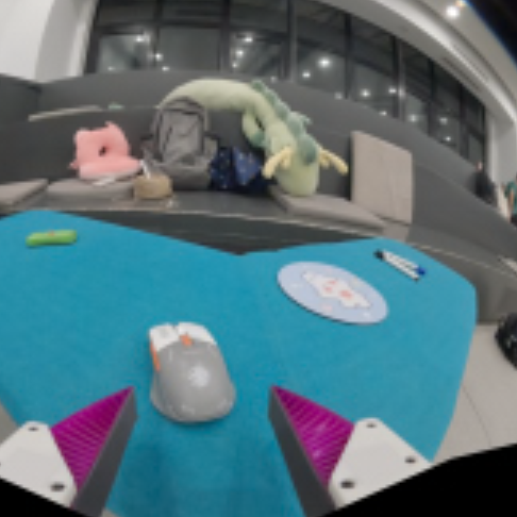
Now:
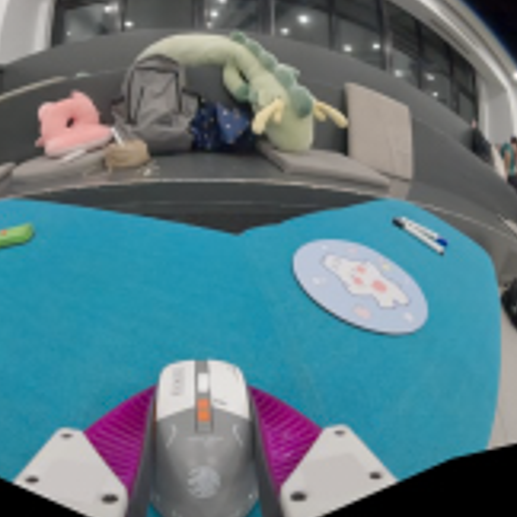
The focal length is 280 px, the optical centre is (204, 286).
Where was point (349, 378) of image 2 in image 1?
[308, 342]
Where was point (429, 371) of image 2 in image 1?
[379, 349]
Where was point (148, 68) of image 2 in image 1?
[176, 110]
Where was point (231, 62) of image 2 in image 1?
[250, 109]
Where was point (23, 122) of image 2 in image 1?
[59, 144]
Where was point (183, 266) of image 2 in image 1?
[196, 270]
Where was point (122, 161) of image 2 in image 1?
[148, 192]
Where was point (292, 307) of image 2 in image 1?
[272, 300]
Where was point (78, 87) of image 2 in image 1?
[111, 119]
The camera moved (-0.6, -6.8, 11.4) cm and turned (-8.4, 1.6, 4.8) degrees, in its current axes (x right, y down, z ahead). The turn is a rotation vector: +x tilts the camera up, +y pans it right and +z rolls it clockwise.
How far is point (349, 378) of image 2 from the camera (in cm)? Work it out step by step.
In image 1: (308, 342)
Lens distortion: too large to triangulate
Depth by eye ≈ 20.7 cm
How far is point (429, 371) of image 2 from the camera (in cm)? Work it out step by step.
In image 1: (379, 349)
Lens distortion: too large to triangulate
Depth by eye ≈ 20.1 cm
